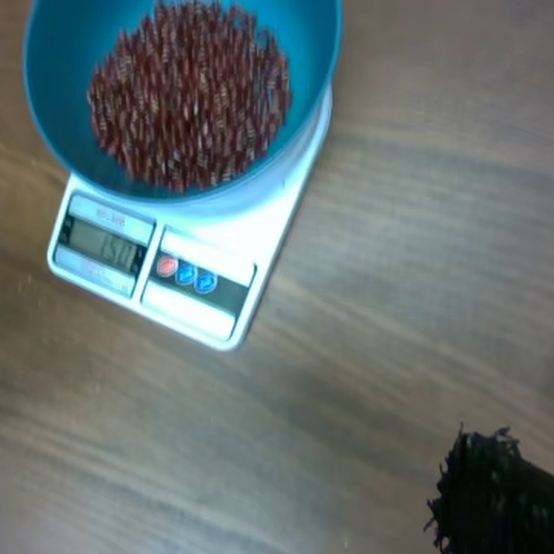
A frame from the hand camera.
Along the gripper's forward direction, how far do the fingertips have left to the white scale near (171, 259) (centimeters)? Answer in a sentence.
The forward distance from the fingertips along the gripper's pointing direction to the white scale near (171, 259) is 23.4 centimeters.
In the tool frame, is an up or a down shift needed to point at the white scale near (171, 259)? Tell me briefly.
It's down in the gripper's frame.
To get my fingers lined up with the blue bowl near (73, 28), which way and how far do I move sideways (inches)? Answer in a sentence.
Laterally, the blue bowl near (73, 28) lies away from the gripper tips by 3.2 inches to the left.
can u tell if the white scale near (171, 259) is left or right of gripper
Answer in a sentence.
The lateral correction needed for the white scale near (171, 259) is to the left.
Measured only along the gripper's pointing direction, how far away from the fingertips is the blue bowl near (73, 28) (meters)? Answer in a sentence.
Along the gripper's pointing direction, the blue bowl near (73, 28) lies ahead of the fingertips by 0.252 meters.
